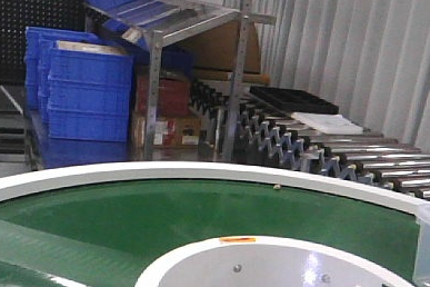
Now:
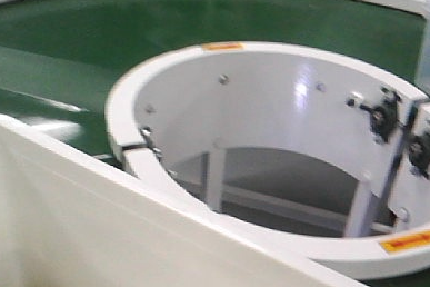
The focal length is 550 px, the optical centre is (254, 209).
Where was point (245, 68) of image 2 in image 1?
[256, 258]
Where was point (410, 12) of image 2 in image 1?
[405, 212]
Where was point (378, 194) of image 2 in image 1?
out of view
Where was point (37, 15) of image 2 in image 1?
[73, 203]
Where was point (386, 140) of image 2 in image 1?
out of view
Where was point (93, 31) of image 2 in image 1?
[122, 219]
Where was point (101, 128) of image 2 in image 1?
out of view
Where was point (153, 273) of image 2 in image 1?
out of view
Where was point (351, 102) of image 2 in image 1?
out of view
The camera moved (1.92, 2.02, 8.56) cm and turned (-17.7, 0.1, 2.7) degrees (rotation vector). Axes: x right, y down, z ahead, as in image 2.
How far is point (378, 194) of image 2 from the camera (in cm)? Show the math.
In image 1: out of view, so can't triangulate
Estimated depth ~ 110.1 cm
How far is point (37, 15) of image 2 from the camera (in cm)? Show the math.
In image 1: (73, 203)
Lens distortion: small
Without the rotation = (73, 203) rotated by (17.7, -0.1, -2.7) degrees = (58, 36)
Parallax in x = 58 - 37 = 21 px
Pixels from centre = 58 - 254 = -196 px
Depth = (focal length * move right - pixels from centre * move ahead) / parallax = (550 * 1.92 - (-196) * 8.56) / 21 = (1056 - (-1677.76)) / 21 = 2733.76 / 21 = 130.2 cm
